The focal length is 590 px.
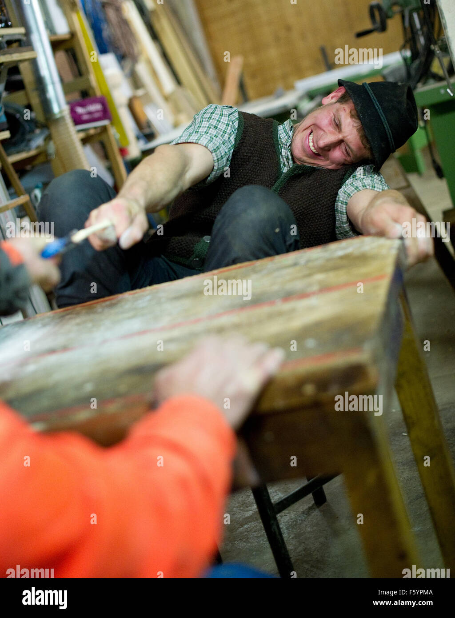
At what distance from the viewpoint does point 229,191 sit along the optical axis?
2.00 m

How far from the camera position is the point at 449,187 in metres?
3.12

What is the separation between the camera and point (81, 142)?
4137 mm

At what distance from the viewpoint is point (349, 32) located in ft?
25.0

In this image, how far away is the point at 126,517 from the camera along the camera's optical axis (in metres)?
0.66

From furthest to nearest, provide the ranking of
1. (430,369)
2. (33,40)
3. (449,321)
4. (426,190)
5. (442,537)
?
(426,190)
(33,40)
(449,321)
(430,369)
(442,537)

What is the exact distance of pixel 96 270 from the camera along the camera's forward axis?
1.68 metres

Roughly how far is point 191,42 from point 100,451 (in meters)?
7.99

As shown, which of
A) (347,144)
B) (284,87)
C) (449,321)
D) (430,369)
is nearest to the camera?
(347,144)

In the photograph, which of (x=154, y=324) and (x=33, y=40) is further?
(x=33, y=40)

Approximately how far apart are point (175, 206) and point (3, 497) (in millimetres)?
1561

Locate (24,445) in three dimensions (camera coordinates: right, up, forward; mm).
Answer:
(-230, -154, 671)

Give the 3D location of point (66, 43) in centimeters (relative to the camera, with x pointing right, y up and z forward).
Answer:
(-119, 196, 439)

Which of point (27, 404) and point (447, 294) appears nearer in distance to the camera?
point (27, 404)

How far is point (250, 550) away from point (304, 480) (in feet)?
1.19

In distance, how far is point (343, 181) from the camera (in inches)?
76.5

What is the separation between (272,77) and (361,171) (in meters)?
6.64

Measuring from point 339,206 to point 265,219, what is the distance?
51 centimetres

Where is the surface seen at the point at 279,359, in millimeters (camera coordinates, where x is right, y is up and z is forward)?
(67, -65, 769)

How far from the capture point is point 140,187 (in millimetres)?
1602

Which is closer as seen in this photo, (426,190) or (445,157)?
(445,157)

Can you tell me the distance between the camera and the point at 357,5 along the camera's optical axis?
748 centimetres

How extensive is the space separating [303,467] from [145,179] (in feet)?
3.56
